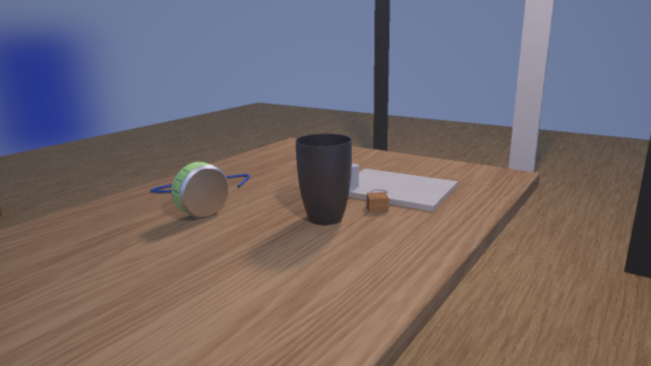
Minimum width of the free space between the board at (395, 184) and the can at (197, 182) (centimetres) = 18.1
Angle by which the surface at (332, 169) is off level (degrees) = 88
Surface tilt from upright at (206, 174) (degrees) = 1
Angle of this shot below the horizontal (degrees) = 18
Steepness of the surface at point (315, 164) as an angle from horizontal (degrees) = 89
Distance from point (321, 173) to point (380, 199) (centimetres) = 13.0
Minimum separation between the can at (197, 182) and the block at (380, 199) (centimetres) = 22.3
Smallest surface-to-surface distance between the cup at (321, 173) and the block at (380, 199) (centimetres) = 4.0
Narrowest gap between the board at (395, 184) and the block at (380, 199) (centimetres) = 0.7
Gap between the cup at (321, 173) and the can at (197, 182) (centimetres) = 12.1
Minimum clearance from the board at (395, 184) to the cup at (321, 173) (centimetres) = 7.1
